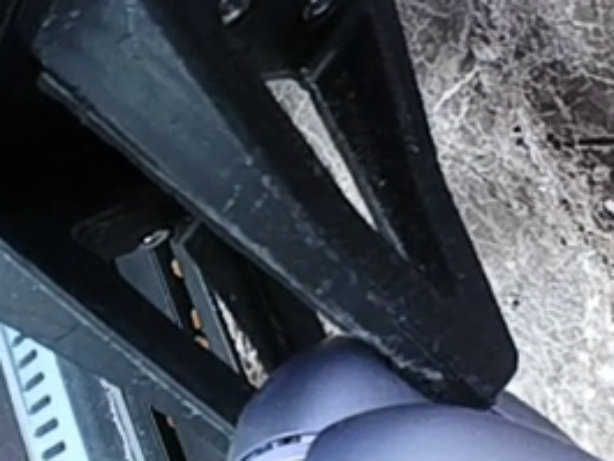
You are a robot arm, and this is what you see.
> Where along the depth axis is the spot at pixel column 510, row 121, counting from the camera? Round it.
Approximately 0.23 metres.
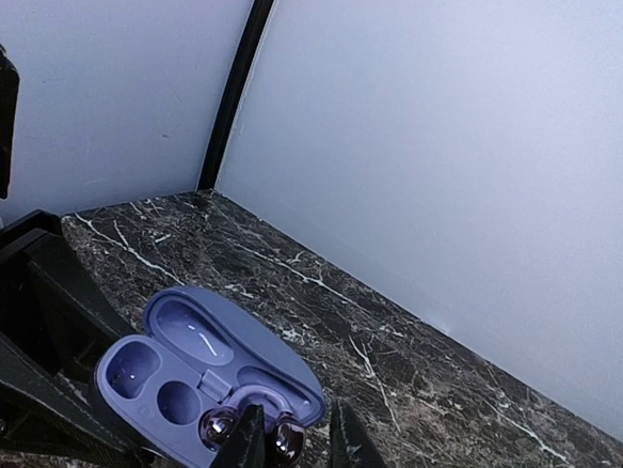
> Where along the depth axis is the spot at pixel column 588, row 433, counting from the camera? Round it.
Approximately 0.47 metres.
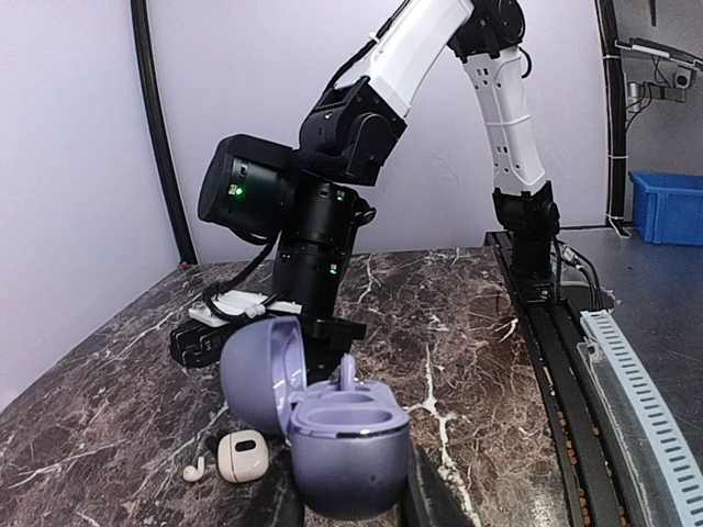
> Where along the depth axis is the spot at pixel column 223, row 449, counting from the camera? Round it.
Approximately 0.29 metres.
